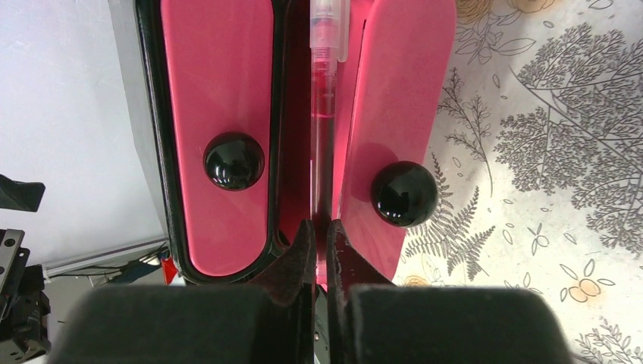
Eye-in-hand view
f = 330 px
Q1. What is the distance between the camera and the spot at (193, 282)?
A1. Approx. 21.0 cm

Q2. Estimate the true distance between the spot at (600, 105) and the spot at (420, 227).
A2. Approx. 14.9 cm

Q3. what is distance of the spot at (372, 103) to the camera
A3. Approx. 13.0 cm

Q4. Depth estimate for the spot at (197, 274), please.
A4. Approx. 20.7 cm

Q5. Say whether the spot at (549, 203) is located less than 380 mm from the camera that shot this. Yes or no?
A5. Yes

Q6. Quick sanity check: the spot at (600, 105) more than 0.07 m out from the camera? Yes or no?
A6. Yes

